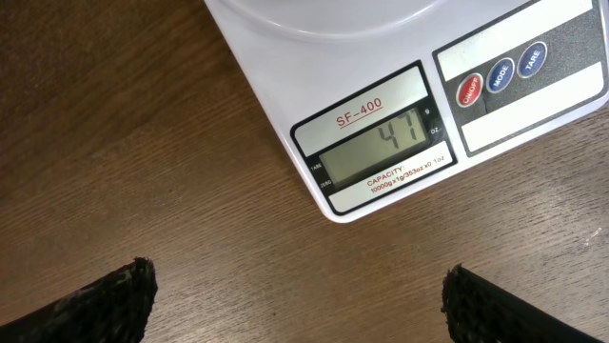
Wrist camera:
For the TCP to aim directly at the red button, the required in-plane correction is 0.078 metres to the right and 0.044 metres up.
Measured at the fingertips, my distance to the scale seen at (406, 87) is 0.099 metres.
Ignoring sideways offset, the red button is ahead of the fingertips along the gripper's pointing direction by 0.075 metres.
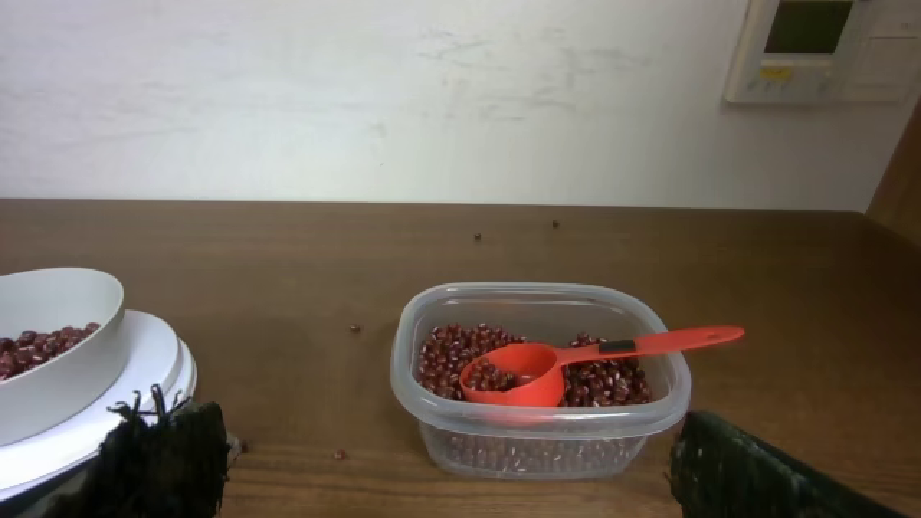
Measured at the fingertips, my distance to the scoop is 0.193 metres.
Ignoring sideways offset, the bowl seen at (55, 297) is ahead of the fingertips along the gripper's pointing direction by 0.191 metres.
